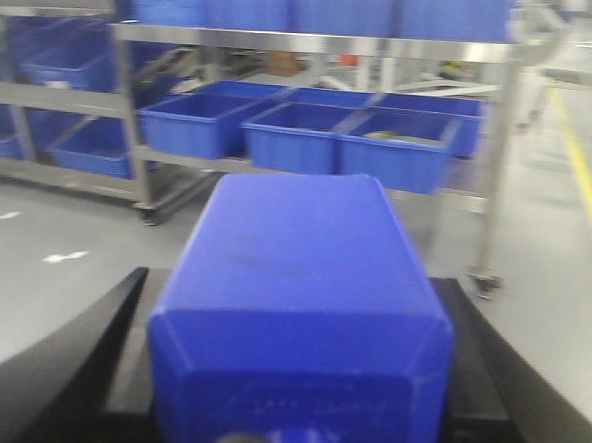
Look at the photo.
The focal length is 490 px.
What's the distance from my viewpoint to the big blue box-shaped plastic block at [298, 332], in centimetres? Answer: 7.4
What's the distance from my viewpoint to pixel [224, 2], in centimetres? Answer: 165.4
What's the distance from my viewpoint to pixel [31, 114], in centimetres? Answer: 247.4
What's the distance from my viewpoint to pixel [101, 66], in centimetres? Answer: 212.6
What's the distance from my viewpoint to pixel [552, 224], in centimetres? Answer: 231.5
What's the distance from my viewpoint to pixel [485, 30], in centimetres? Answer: 137.6
